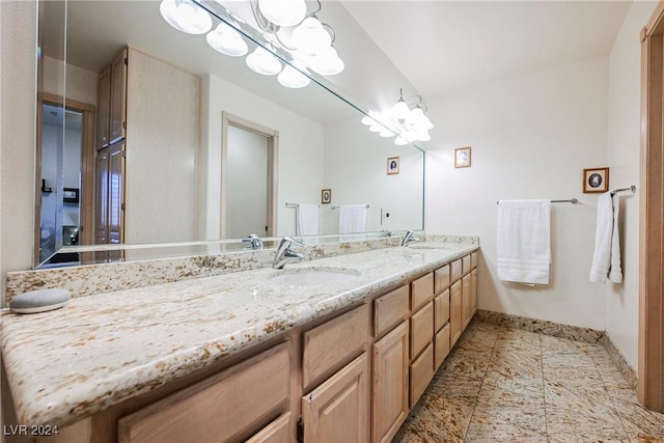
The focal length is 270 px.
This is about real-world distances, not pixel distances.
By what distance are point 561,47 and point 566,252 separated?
1.62 m

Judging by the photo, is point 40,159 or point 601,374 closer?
point 40,159

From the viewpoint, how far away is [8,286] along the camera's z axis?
1.96ft

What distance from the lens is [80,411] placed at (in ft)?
1.03

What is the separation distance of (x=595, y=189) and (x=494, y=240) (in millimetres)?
810

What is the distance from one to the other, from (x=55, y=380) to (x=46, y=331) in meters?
0.23

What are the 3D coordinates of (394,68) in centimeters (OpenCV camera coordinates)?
(55, -134, 241)

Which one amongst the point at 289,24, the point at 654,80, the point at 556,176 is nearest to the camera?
the point at 289,24

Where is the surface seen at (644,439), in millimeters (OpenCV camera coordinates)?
(1398, 974, 1228)

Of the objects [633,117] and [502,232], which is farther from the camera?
[502,232]

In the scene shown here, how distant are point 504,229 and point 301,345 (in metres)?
2.40

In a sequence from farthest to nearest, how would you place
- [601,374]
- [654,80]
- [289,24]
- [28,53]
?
[601,374], [654,80], [289,24], [28,53]

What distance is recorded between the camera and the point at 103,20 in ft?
2.59

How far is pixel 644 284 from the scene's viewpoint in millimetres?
1432

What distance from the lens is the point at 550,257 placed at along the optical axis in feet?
7.55

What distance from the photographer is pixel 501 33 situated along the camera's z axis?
6.41 ft

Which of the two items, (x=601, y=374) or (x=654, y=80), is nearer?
(x=654, y=80)

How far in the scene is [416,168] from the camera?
2840mm

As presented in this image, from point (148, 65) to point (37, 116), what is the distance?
378mm

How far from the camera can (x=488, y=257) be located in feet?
8.55

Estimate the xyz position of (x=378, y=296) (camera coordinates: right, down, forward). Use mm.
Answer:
(167, 270, 994)

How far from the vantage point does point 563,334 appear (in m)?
2.29

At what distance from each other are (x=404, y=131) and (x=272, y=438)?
246cm
